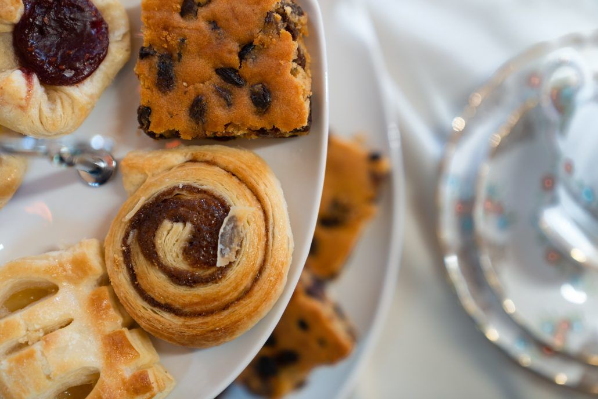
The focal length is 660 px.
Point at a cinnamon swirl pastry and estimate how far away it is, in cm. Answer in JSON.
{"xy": [199, 242], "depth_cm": 23.3}
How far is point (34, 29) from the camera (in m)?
0.241
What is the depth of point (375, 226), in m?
0.285
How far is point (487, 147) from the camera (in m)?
0.291
